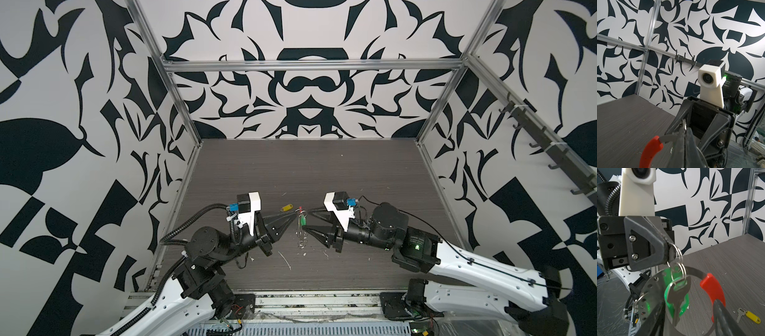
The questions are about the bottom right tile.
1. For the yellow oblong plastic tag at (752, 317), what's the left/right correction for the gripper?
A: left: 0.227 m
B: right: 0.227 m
B
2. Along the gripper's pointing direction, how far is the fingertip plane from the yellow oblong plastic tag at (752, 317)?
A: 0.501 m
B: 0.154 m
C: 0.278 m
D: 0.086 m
B
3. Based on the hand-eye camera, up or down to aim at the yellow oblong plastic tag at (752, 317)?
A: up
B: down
B
